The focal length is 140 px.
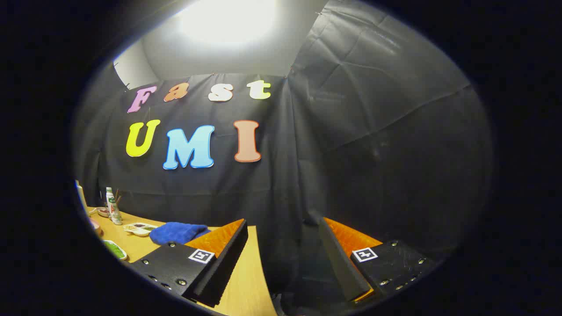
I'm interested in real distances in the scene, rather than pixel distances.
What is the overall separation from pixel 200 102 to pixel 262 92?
0.36 meters

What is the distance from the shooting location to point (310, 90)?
0.63 meters

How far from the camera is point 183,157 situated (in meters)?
0.58

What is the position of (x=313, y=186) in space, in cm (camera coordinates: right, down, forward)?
(14.0, 13.9, 60.0)

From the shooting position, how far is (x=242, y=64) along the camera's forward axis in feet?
2.15

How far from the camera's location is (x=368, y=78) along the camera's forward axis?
0.44 meters

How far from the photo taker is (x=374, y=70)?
16.43 inches

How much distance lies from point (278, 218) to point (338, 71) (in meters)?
0.83

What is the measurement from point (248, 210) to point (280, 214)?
0.15 meters

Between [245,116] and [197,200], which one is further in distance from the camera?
[245,116]

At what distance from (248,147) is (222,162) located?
5.93 inches

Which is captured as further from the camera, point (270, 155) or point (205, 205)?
point (270, 155)

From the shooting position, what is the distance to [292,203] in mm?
628

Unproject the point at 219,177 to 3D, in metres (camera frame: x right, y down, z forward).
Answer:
(-0.278, 0.100, 0.607)

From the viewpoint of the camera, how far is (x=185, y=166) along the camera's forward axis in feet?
1.89

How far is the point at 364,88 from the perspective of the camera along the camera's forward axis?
17.94 inches

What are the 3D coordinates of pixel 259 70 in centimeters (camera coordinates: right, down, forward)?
(-12.2, -55.9, 65.9)

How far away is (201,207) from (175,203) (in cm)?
14.3

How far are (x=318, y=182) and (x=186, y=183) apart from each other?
61.0cm

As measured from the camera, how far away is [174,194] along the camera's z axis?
0.52 metres
